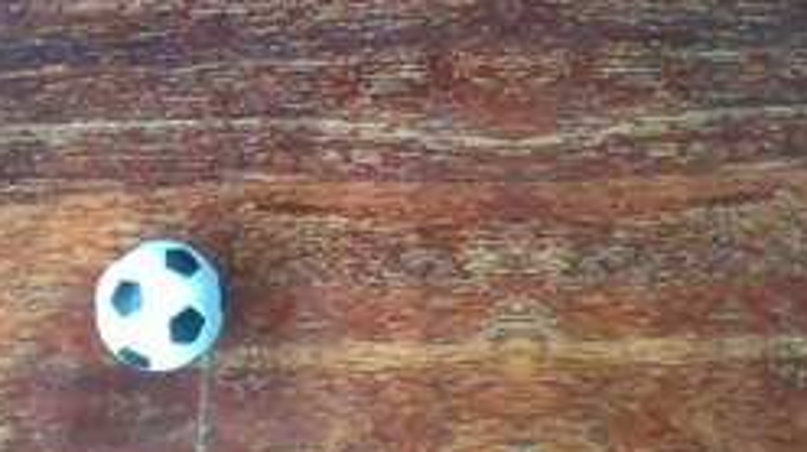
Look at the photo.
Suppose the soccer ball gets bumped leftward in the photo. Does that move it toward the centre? No.
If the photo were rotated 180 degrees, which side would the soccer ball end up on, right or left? Right.
